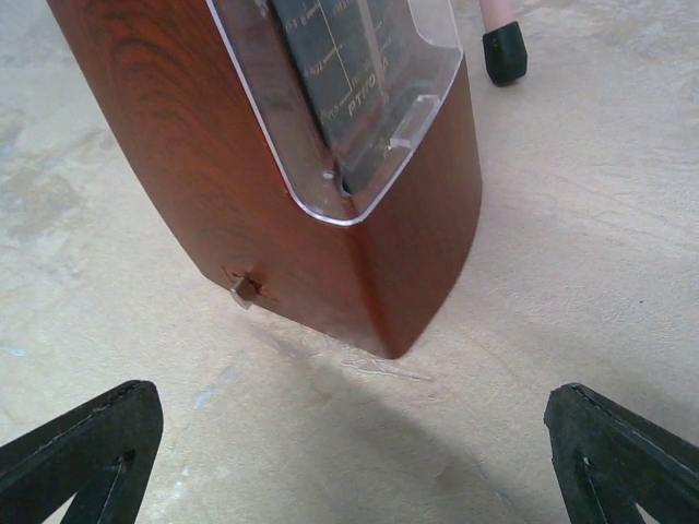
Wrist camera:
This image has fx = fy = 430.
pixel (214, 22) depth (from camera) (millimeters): 75
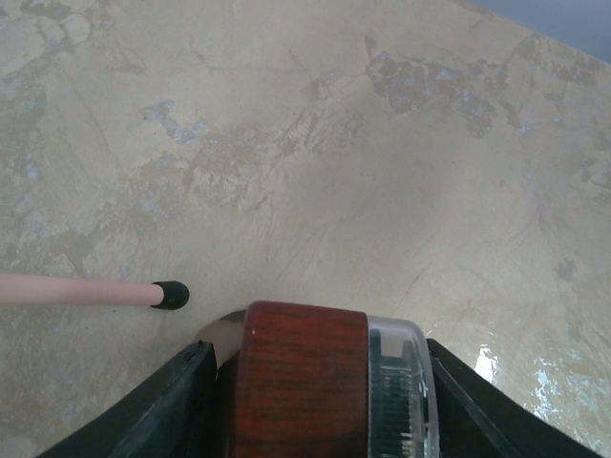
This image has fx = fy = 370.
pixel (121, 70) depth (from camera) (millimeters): 353
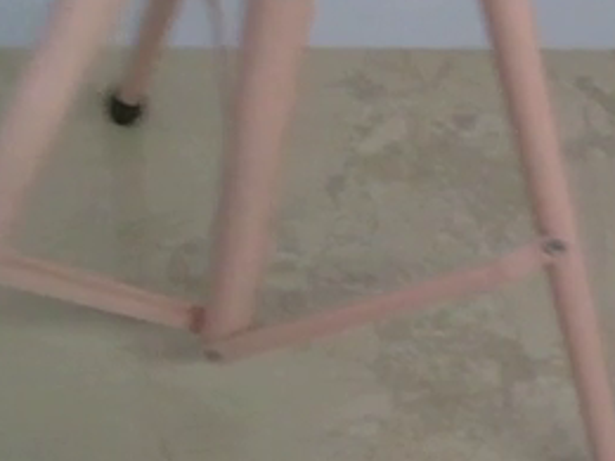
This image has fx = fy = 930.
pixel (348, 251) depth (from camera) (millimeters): 474
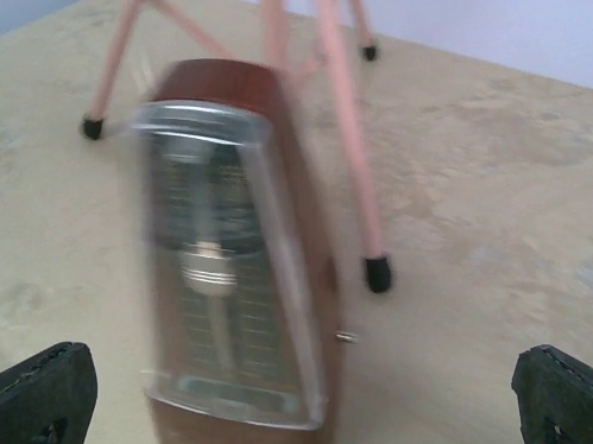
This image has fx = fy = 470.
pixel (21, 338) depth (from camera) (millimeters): 303
